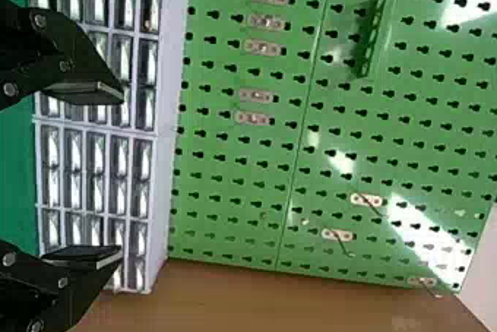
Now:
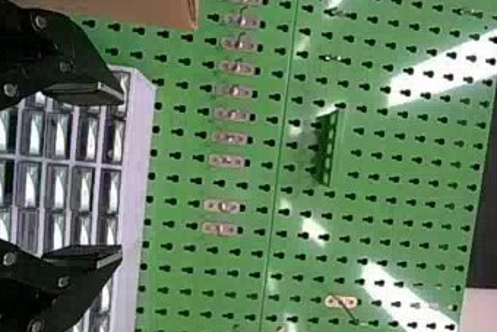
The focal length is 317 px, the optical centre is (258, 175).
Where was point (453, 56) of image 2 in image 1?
out of view
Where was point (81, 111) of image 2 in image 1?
out of view
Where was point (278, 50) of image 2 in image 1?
out of view
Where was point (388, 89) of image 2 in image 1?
out of view
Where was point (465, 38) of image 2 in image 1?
out of view
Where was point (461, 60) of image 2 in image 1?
out of view
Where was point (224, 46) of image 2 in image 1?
out of view
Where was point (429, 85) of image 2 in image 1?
out of view
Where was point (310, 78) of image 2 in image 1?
out of view
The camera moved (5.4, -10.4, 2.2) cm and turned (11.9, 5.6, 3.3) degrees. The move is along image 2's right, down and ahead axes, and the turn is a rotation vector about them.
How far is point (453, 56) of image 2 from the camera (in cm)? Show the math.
Match in image 1: out of view, so can't triangulate
Depth by eye ≈ 87.4 cm
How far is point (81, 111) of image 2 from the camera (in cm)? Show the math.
Match in image 1: out of view, so can't triangulate
Depth by eye ≈ 60.6 cm
